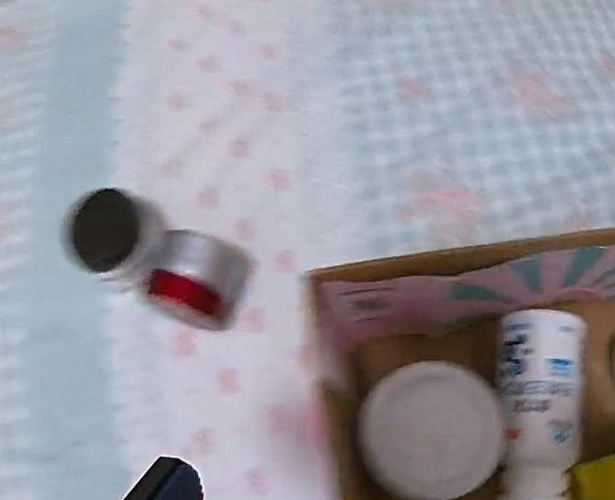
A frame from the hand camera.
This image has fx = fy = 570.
Q: Is it the case that the point at (x=531, y=388) lies farther from the camera than the point at (x=40, y=473)? Return a boolean.
A: false
Q: How far away from the viewer does the point at (x=385, y=460) sit? Reply in plain English.
A: Close to 24.6 centimetres.
Q: The point at (x=385, y=460) is how far from the point at (x=531, y=388)? Reply in plain English.
A: Just about 8.4 centimetres.
Q: Does the gap between the lens and the point at (x=226, y=327) exceed 10 centimetres? Return a boolean.
A: true
Q: Need to know if the point at (x=134, y=110) is further from the camera than the point at (x=131, y=211). Return a boolean.
A: true
Q: How far do you reckon the point at (x=244, y=75) is from the point at (x=40, y=473)? Reply in plain English.
A: Looks like 30.4 centimetres.
Q: How far away from the viewer does the point at (x=244, y=75) sit? Reply in plain English.
A: Its depth is about 40.9 centimetres.
